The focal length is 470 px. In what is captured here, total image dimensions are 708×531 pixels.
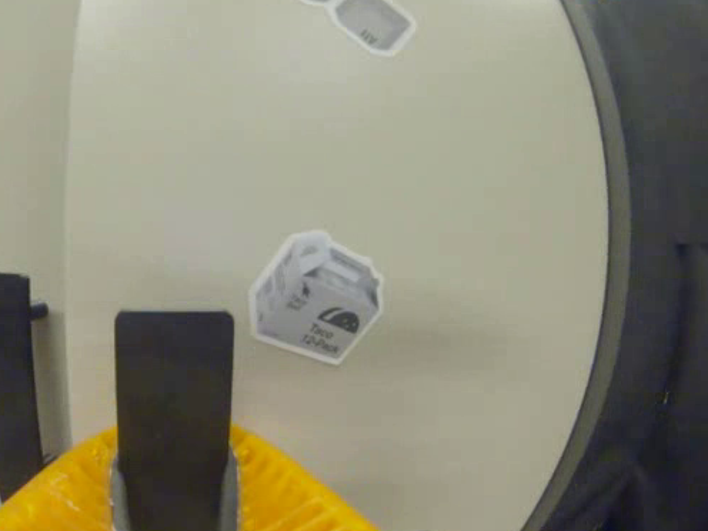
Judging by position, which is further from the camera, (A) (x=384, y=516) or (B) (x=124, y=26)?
(A) (x=384, y=516)

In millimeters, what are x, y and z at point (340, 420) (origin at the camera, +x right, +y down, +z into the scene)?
(-1, 64, 162)

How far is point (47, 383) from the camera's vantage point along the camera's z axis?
7.27 inches

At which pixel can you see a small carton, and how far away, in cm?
(316, 297), 15.4 cm

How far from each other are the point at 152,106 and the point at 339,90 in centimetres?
6.6

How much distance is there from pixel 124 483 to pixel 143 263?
8.0cm

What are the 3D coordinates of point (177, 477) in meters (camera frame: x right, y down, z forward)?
(-0.043, 0.067, 0.107)

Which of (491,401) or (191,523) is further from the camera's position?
(491,401)

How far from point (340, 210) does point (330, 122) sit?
0.034 m

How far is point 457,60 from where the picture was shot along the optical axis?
164 mm

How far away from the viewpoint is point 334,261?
6.09 inches

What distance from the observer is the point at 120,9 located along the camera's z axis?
0.422 ft

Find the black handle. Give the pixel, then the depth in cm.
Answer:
[174,371], 10.6 cm

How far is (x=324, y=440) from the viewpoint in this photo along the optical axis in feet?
0.530

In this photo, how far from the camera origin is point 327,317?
0.156 meters

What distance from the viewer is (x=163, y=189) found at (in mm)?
138

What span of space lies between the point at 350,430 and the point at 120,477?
3.48 inches

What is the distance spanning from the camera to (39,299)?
181 mm
